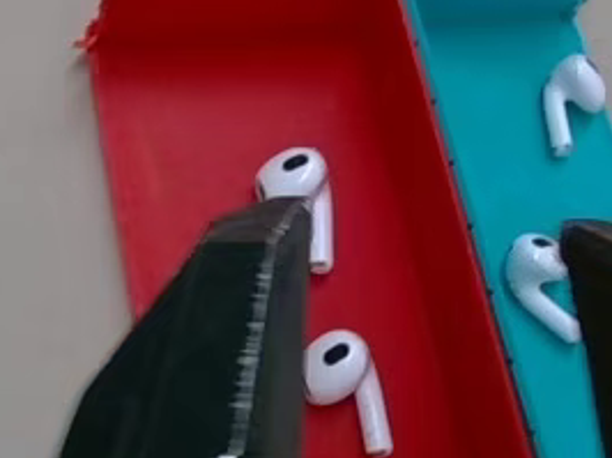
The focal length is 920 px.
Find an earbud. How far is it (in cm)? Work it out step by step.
Location: (339, 369)
Opposite edges: (316, 404), (380, 388)
Size in pixels = √((380 − 316)² + (404 − 388)²) = 66 px
True size ≈ 1.5 cm
Distance = focal length × true size ÷ size in pixels = 920 × 1.5 ÷ 66 = 20.9 cm
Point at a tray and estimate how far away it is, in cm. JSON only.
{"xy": [226, 67], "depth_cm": 22.9}
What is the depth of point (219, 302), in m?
0.072
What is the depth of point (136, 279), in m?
0.204
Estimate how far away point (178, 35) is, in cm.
22.3
